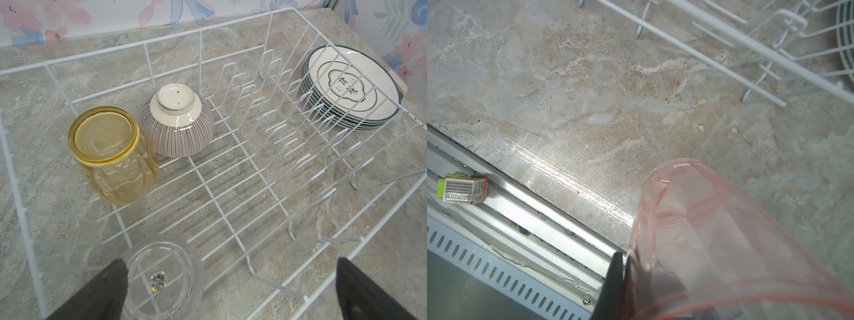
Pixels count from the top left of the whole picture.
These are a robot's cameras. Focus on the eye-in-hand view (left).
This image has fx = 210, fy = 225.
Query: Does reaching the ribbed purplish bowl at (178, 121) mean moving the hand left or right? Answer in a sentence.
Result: To reach the ribbed purplish bowl at (178, 121), the hand has to go left.
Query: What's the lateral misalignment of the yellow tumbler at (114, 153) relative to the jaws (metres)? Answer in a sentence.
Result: To be in line with the yellow tumbler at (114, 153), the fingertips should slide 0.108 metres left.
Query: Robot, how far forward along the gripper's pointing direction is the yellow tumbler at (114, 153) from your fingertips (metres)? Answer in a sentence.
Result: The axial distance from the jaws to the yellow tumbler at (114, 153) is 0.119 metres.
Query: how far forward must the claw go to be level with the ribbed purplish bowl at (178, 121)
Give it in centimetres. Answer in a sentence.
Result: The along-axis distance from the fingertips to the ribbed purplish bowl at (178, 121) works out to 20.5 centimetres.
